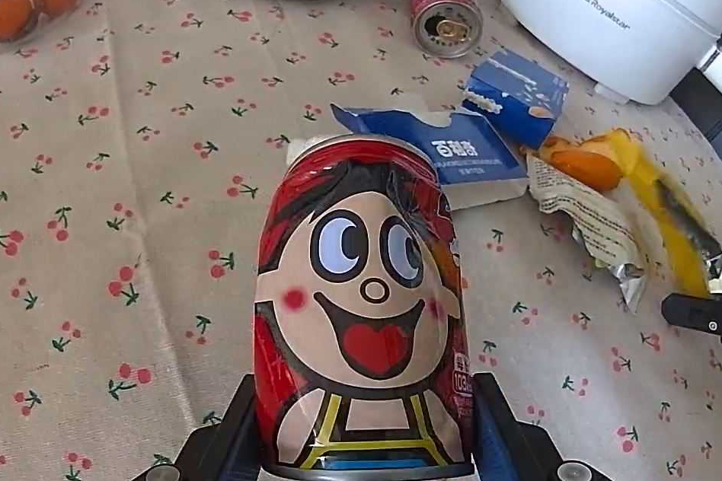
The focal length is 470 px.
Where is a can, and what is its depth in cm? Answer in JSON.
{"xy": [362, 365], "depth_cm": 9.2}
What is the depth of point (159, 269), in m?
0.185
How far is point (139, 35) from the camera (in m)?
0.249
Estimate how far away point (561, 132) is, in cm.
31.4
